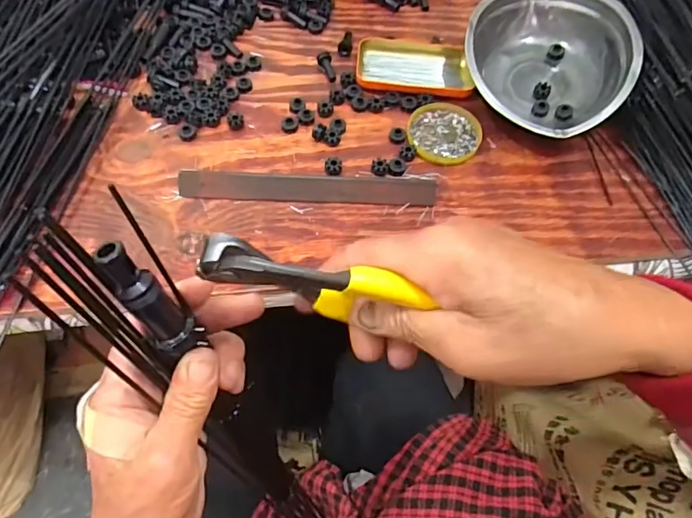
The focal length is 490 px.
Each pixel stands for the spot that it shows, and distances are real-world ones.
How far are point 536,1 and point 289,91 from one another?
1.049 feet

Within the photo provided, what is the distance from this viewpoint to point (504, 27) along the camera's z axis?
614 millimetres

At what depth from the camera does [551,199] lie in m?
0.539

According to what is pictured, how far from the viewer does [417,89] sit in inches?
23.93

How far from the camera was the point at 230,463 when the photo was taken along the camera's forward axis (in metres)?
1.076

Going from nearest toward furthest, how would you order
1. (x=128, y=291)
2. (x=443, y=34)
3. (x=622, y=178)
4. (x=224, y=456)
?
(x=128, y=291) → (x=622, y=178) → (x=443, y=34) → (x=224, y=456)

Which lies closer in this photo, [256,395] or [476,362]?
[476,362]

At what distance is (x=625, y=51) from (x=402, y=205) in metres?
0.305

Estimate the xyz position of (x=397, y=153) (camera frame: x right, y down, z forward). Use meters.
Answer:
(0.059, -0.120, 0.558)

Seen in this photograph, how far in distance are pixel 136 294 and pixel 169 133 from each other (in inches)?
15.29

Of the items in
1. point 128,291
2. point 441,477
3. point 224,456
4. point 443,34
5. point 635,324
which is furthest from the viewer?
point 224,456

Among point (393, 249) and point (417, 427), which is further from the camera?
point (417, 427)

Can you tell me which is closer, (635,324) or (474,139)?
(635,324)

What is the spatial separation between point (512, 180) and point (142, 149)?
16.29 inches

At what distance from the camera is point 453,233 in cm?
20.5

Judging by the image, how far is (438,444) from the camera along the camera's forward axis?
0.525 m

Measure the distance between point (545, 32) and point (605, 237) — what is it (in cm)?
28.2

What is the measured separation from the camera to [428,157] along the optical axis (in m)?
0.554

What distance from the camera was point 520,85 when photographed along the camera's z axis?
0.620 metres

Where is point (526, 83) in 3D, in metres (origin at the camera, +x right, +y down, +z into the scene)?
(0.227, -0.222, 0.620)

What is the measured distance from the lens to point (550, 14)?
23.08 inches

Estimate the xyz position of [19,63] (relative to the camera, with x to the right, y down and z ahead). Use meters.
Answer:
(-0.374, -0.224, 0.565)

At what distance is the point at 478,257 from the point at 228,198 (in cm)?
37.3
